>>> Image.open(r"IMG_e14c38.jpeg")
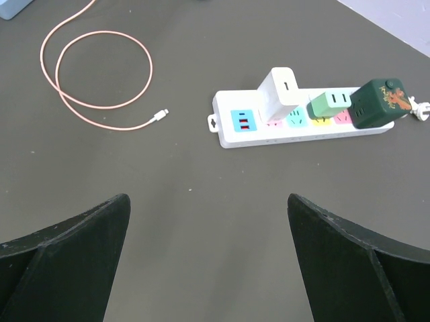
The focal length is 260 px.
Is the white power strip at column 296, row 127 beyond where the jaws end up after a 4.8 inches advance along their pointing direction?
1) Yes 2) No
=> 1
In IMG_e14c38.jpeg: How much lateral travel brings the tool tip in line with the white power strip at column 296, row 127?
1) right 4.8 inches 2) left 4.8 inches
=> 1
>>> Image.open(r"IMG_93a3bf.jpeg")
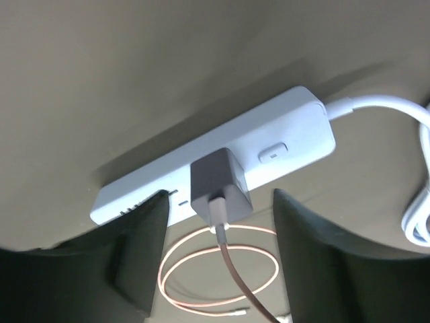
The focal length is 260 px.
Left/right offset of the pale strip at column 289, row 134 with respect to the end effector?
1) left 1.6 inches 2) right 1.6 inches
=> 2
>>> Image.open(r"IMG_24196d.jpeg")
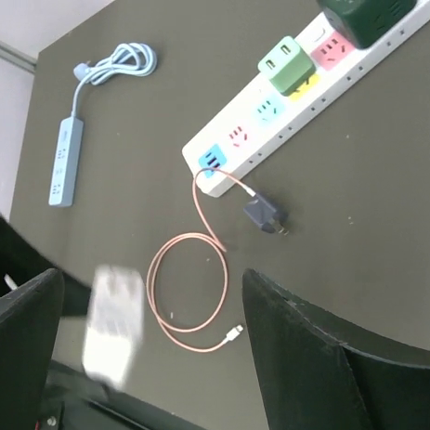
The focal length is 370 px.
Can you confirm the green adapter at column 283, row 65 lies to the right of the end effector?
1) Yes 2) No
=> 1
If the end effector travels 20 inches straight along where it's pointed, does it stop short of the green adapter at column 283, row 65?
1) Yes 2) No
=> 2
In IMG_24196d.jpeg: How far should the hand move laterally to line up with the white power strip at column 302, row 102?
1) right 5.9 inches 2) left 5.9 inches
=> 1
